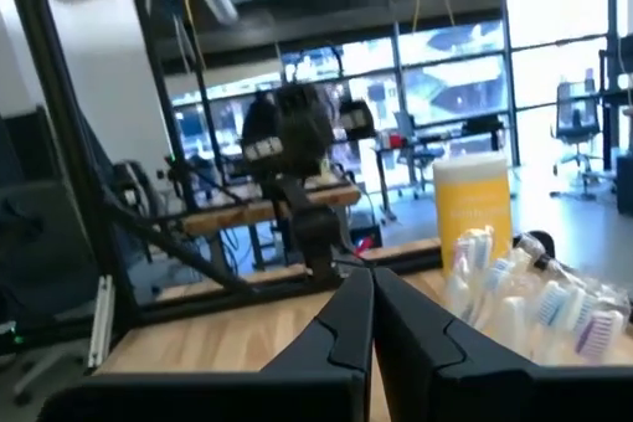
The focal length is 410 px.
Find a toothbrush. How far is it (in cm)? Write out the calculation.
Pixel: (602, 333)
Edges: (586, 359), (614, 311)
Apparent size = √((614 − 586)² + (359 − 311)²) = 56 px
True size ≈ 3.4 cm
Depth = focal length × true size / apparent size = 410 × 3.4 / 56 = 24.9 cm
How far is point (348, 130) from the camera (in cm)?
55.7
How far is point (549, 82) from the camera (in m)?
4.516
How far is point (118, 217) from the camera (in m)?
0.666
